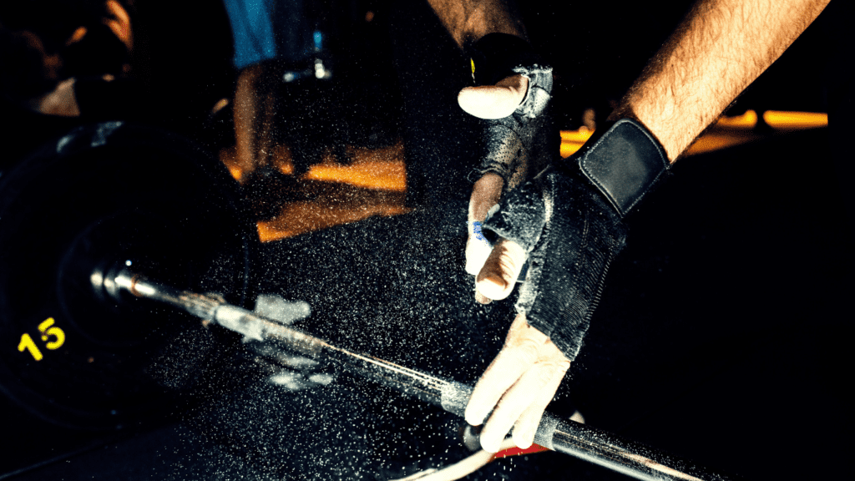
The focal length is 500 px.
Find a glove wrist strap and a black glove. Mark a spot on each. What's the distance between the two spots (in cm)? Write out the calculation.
Glove wrist strap: pixel (624, 164), depth ≈ 38.4 cm
Black glove: pixel (576, 227), depth ≈ 36.4 cm
Offset across the image ≈ 6.5 cm
Depth offset = 38.4 − 36.4 = 2.0 cm
Straight-line distance = √(offset across the image² + depth offset²) = √(6.5² + 2.0²) = 6.8 cm
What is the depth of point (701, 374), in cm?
52.1
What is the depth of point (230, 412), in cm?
54.9
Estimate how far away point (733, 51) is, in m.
0.412
